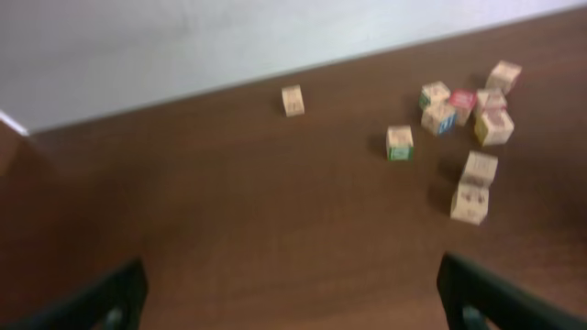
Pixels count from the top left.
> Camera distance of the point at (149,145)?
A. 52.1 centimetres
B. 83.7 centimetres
A. 52.1 centimetres
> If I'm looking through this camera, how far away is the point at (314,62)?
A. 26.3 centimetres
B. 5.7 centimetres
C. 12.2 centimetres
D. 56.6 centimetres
D. 56.6 centimetres
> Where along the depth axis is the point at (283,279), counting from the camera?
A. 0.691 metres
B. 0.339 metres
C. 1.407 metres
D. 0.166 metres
B. 0.339 metres
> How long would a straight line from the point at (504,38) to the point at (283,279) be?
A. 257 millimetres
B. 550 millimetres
B. 550 millimetres
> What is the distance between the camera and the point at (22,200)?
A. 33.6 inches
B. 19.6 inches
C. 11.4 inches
B. 19.6 inches
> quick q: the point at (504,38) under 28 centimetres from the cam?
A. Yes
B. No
B. No
